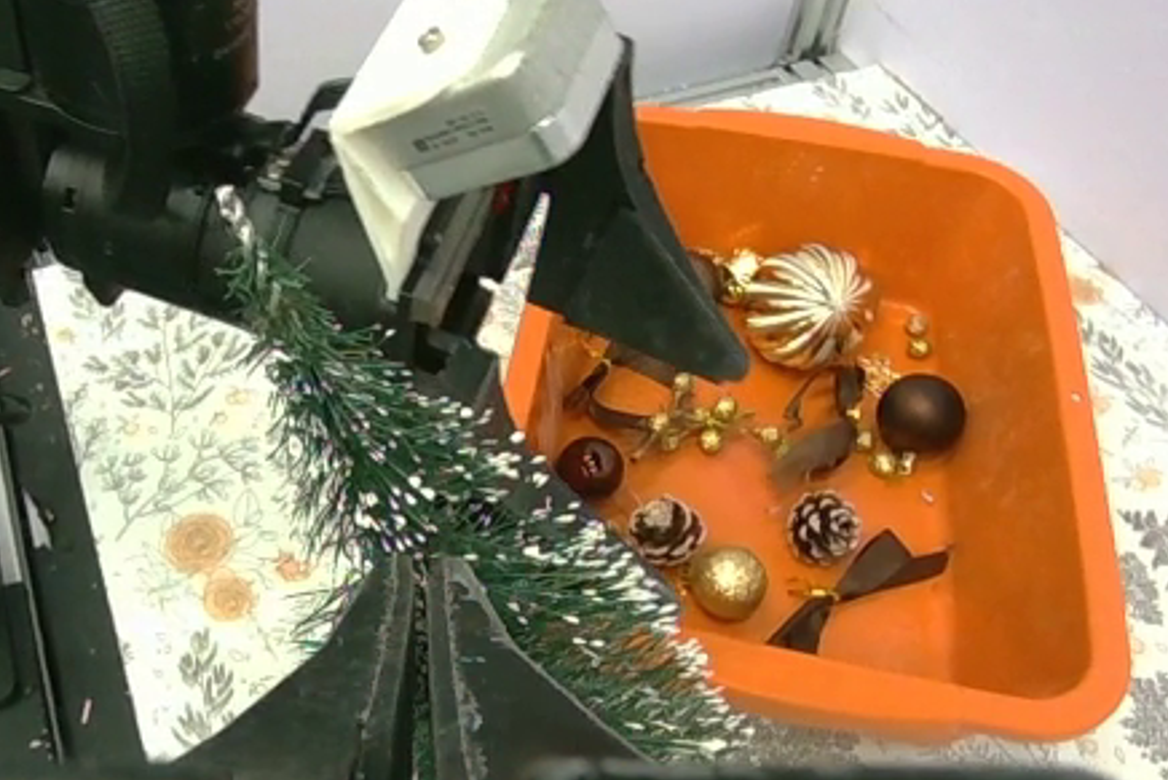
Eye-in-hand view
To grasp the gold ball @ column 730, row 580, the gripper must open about 1.5 inches.
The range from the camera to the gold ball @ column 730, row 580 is 21.0 inches.
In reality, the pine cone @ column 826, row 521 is 1.4 inches wide.
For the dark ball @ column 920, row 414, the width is 1.9 inches.
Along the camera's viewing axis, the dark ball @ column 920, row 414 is 23.4 inches out.
